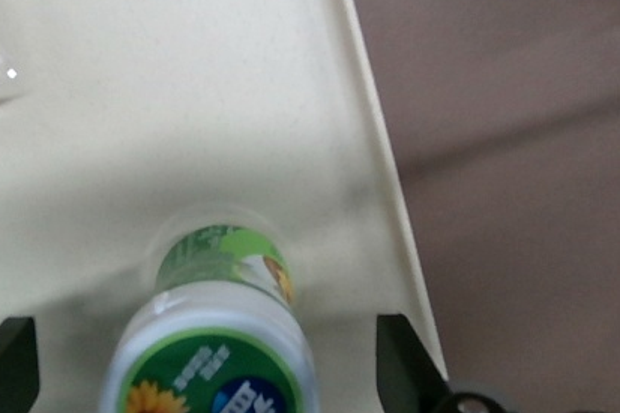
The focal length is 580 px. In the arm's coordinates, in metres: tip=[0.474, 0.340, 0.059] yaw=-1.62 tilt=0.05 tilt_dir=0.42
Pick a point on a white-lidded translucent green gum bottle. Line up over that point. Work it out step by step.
White-lidded translucent green gum bottle: at (209, 398)
Spot straight below the gripper: (212, 321)
Gap right in the image ≈ 0.001 m
Gap up in the image ≈ -0.011 m
Image right, in the arm's axes = (cos(yaw), sin(yaw)) = (cos(-1.62), sin(-1.62)) = (-0.049, -0.999)
Image up, in the arm's axes = (-sin(yaw), cos(yaw)) = (0.999, -0.049)
Move = gap right × image right + gap up × image up = 0.001 × (-0.049, -0.999) + (-0.011) × (0.999, -0.049) = (-0.011, 0.000) m
Target = tip + move = (0.474, 0.340) + (-0.011, 0.000) = (0.463, 0.340) m
Distance to move = √((-0.011)² + 0.000²) = 0.011 m
Lined up before the move (within 0.02 m)? 0.011 < 0.02, so yes
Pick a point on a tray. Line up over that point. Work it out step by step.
Tray: at (189, 50)
Spot straight below the gripper: (212, 321)
Gap right in the image ≈ -0.013 m
Gap up in the image ≈ 0.075 m
Image right, in the arm's axes = (cos(yaw), sin(yaw)) = (cos(-1.62), sin(-1.62)) = (-0.049, -0.999)
Image up, in the arm's axes = (-sin(yaw), cos(yaw)) = (0.999, -0.049)
Move = gap right × image right + gap up × image up = -0.013 × (-0.049, -0.999) + 0.075 × (0.999, -0.049) = (0.076, 0.009) m
Target = tip + move = (0.474, 0.340) + (0.076, 0.009) = (0.550, 0.349) m
Distance to move = √(0.076² + 0.009²) = 0.077 m
Lined up before the move (within 0.02 m)? 0.077 ≥ 0.02, so no
